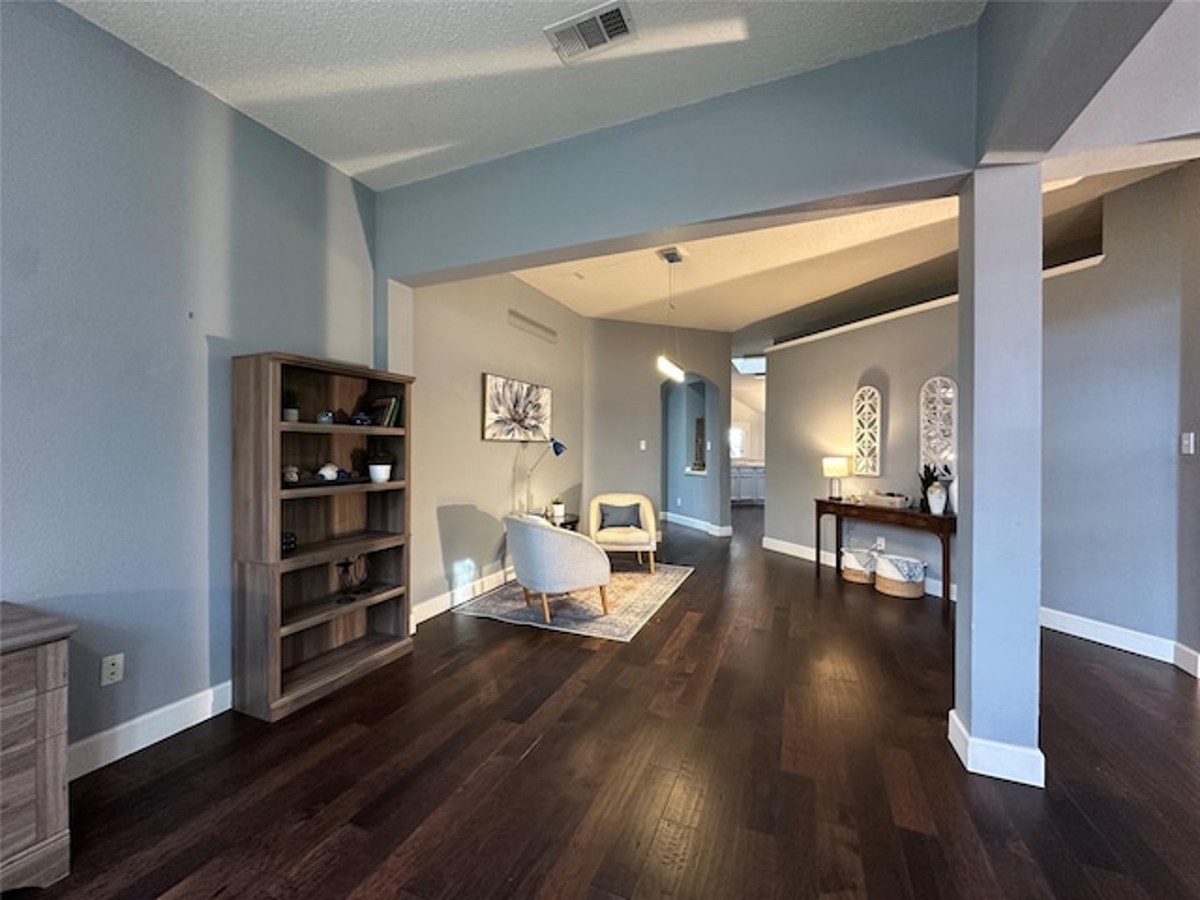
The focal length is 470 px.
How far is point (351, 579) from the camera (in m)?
2.840
